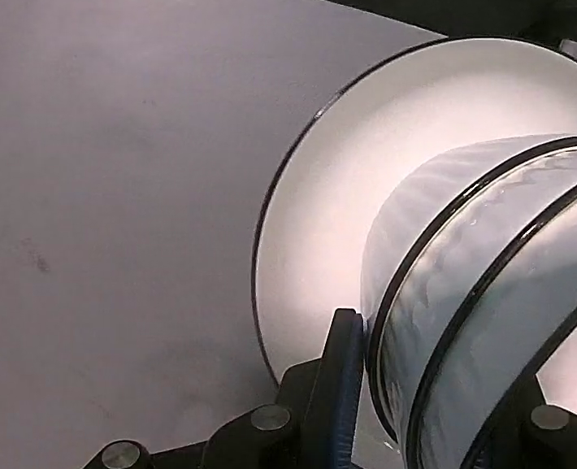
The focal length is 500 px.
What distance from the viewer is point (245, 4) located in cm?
19.2

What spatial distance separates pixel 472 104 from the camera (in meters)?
0.157

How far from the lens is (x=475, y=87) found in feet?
0.513

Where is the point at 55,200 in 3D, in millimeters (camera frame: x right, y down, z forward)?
(-100, -12, 195)

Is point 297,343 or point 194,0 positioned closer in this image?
point 297,343

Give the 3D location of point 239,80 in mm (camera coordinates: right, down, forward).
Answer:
(-21, -61, 195)

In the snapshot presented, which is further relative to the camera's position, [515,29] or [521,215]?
[515,29]

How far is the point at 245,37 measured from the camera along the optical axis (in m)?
0.194

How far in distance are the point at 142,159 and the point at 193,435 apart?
118 mm

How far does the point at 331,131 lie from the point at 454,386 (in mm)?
92

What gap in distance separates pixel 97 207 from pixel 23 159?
0.134ft

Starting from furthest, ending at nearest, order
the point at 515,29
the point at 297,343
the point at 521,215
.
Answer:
the point at 515,29
the point at 297,343
the point at 521,215

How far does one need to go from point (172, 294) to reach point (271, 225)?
0.233 feet

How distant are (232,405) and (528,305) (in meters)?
0.162

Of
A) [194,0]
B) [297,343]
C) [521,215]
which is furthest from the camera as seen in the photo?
[194,0]

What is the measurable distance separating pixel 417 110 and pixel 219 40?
0.090 meters

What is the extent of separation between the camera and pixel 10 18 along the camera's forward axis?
0.186m

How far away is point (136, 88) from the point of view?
0.633ft

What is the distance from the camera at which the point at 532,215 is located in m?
0.081

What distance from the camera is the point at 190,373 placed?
205mm

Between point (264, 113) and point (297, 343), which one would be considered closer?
point (297, 343)

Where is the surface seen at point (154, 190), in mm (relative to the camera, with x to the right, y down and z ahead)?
(-55, -17, 197)

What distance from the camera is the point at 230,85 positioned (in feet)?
0.640
